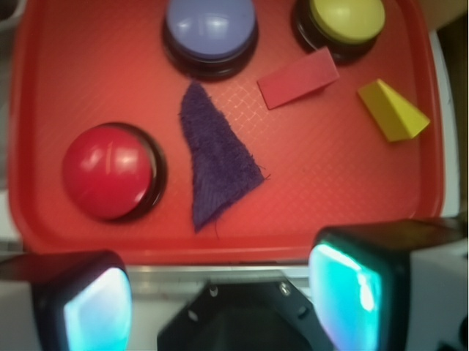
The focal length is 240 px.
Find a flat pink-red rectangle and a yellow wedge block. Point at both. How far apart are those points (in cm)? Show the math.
Flat pink-red rectangle: at (298, 77), depth ≈ 21.1 cm
Yellow wedge block: at (392, 111), depth ≈ 20.6 cm
Gap in the image plane ≈ 8.9 cm
Depth gap = 21.1 − 20.6 = 0.5 cm
Distance = √(gap in the image plane² + depth gap²) = √(8.9² + 0.5²) = 8.9 cm
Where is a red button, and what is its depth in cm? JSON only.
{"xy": [108, 172], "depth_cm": 17.9}
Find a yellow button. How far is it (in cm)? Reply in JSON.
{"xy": [346, 20], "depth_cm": 19.3}
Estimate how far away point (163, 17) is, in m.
0.219
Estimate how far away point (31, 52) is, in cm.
20.2
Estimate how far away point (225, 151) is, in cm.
20.8
